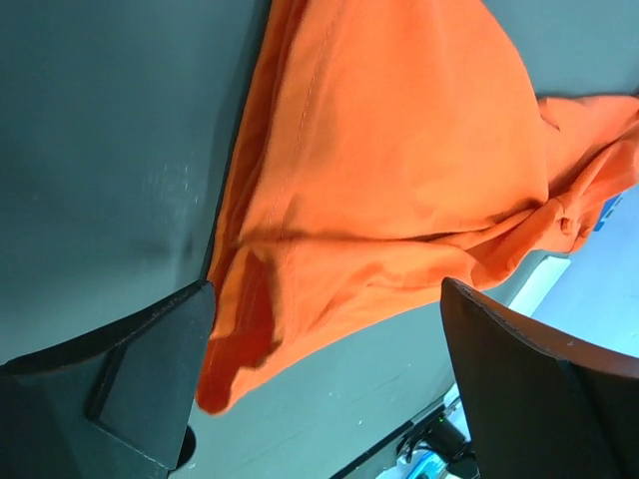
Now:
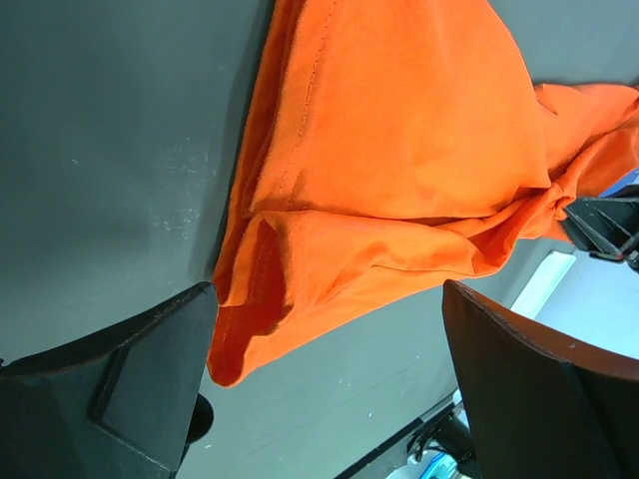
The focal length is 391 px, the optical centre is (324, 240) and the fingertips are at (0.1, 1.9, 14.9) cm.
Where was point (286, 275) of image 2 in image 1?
[274, 310]
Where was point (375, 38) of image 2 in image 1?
[375, 60]
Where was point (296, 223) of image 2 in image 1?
[286, 255]
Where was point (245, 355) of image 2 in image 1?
[232, 386]
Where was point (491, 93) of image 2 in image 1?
[494, 110]
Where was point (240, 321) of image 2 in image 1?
[227, 353]
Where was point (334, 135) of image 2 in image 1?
[329, 161]
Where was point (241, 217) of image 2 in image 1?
[228, 244]
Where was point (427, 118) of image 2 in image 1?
[427, 138]
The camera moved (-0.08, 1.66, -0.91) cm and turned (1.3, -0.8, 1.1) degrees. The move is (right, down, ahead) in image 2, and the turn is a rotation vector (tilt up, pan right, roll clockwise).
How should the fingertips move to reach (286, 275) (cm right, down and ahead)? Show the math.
In image 1: (274, 310)
Lens distortion: small
With the camera's turn undone = (274, 310) rotated by (-1.3, 0.8, -1.1) degrees = (281, 320)
Shift in y = 320 − 275 = 45 px
Pixels from centre = 320 − 240 = 80 px
Depth = (focal length × move down − pixels from centre × move ahead) ÷ shift = (391 × 1.66 − 80 × (-0.91)) ÷ 45 = (649.06 − (-72.8)) ÷ 45 = 721.86 ÷ 45 = 16.0 cm
Right of the camera = (x − centre x) × depth ÷ focal length = (286 − 324) × 16.0 ÷ 391 = -1.6 cm
Down from the camera = (y − centre y) × depth ÷ focal length = (275 − 240) × 16.0 ÷ 391 = 1.4 cm
Offset = (right, down, depth) − fingertips = (-1.6, 1.4, 16.0) − (0.1, 1.9, 14.9) = (-1.7, -0.5, 1.1) cm
Would closing now pinch that exact spot? maybe
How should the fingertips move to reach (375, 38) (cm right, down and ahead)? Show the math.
In image 1: (375, 60)
Lens distortion: small
With the camera's turn undone = (375, 60) rotated by (-1.3, 0.8, -1.1) degrees = (377, 69)
Shift in y = 69 − 38 = 31 px
Pixels from centre = 69 − 240 = -171 px
Depth = (focal length × move down − pixels from centre × move ahead) ÷ shift = (391 × 1.66 − (-171) × (-0.91)) ÷ 31 = (649.06 − 155.61) ÷ 31 = 493.45 ÷ 31 = 15.9 cm
Right of the camera = (x − centre x) × depth ÷ focal length = (375 − 324) × 15.9 ÷ 391 = 2.1 cm
Down from the camera = (y − centre y) × depth ÷ focal length = (38 − 240) × 15.9 ÷ 391 = -8.2 cm
Offset = (right, down, depth) − fingertips = (2.1, -8.2, 15.9) − (0.1, 1.9, 14.9) = (2.0, -10.1, 1.0) cm
Would closing now pinch that exact spot? no
